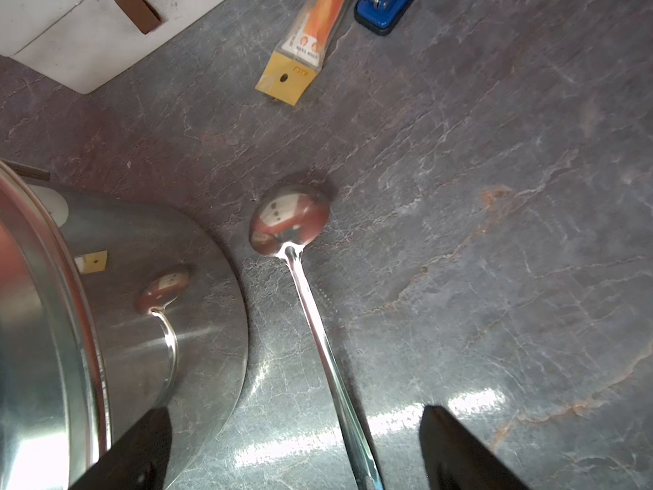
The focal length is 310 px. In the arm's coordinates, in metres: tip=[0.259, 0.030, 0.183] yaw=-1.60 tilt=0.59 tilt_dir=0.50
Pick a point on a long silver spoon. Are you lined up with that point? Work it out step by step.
Long silver spoon: pixel (320, 342)
Where the gripper would land: (359, 323)
Gap right in the image ≈ -0.032 m
Gap up in the image ≈ -0.016 m
Image right, in the arm's axes = (cos(yaw), sin(yaw)) = (cos(-1.60), sin(-1.60)) = (-0.029, -1.000)
Image up, in the arm's axes = (-sin(yaw), cos(yaw)) = (1.000, -0.029)
Move = gap right × image right + gap up × image up = -0.032 × (-0.029, -1.000) + (-0.016) × (1.000, -0.029) = (-0.015, 0.032) m
Target = tip + move = (0.259, 0.030) + (-0.015, 0.032) = (0.244, 0.062) m
Distance to move = √((-0.015)² + 0.032²) = 0.035 m
Lined up (within 0.02 m)? 0.035 ≥ 0.02, so no
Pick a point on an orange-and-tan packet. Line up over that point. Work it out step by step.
Orange-and-tan packet: pixel (306, 38)
Where the gripper would land: (359, 323)
Gap right in the image ≈ -0.043 m
Gap up in the image ≈ 0.224 m
Image right, in the arm's axes = (cos(yaw), sin(yaw)) = (cos(-1.60), sin(-1.60)) = (-0.029, -1.000)
Image up, in the arm's axes = (-sin(yaw), cos(yaw)) = (1.000, -0.029)
Move = gap right × image right + gap up × image up = -0.043 × (-0.029, -1.000) + 0.224 × (1.000, -0.029) = (0.225, 0.037) m
Target = tip + move = (0.259, 0.030) + (0.225, 0.037) = (0.484, 0.067) m
Distance to move = √(0.225² + 0.037²) = 0.228 m
Lined up before the move (within 0.02 m)? 0.228 ≥ 0.02, so no
